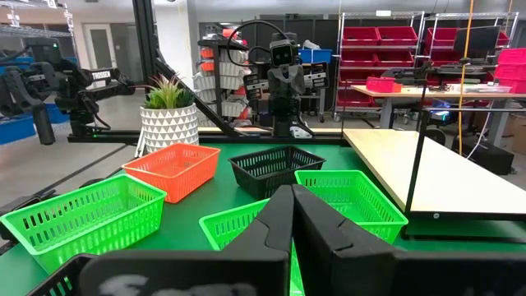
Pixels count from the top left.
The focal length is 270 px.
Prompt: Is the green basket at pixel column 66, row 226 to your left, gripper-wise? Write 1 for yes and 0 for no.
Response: 1

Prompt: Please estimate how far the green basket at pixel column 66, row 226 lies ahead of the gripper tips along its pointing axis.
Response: Moving straight along its axis, the tool tip reaches the level of the green basket at pixel column 66, row 226 after 204 mm.

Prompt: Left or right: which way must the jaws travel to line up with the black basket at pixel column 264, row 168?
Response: With respect to the fingers, the black basket at pixel column 264, row 168 is located on the left.

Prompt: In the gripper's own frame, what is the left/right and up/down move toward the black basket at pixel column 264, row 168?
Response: The sideways and vertical offset from the gripper's axis to the black basket at pixel column 264, row 168 is 12 mm left and 171 mm down.

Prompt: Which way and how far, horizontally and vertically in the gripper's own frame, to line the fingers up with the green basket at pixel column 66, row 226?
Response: The in-plane displacement from the gripper axis to the green basket at pixel column 66, row 226 amounts to 280 mm left and 167 mm down.

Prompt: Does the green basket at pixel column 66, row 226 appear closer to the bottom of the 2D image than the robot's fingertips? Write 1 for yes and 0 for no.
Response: 1.

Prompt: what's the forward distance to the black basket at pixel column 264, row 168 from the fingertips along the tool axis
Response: Only counting the approach direction, the black basket at pixel column 264, row 168 is forward of the fingertip plane by 403 mm.

